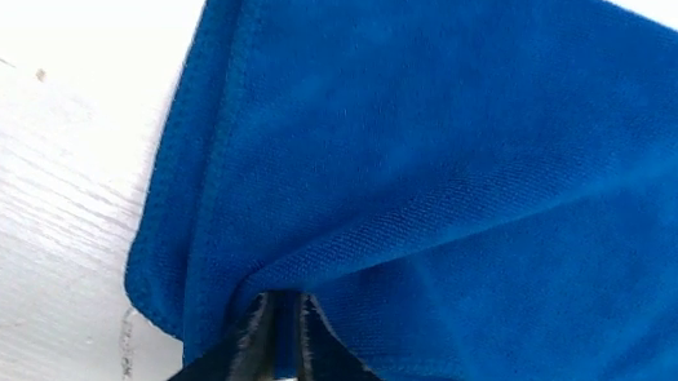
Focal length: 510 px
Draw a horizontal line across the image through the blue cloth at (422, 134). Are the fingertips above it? No.
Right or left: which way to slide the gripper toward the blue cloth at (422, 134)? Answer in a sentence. The side of the gripper that the blue cloth at (422, 134) is on is the right.
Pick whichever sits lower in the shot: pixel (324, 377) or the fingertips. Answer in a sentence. Pixel (324, 377) is lower in the shot.
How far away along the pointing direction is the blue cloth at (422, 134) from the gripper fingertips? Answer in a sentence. Along the gripper's pointing direction, the blue cloth at (422, 134) lies ahead of the fingertips by 4.4 cm.
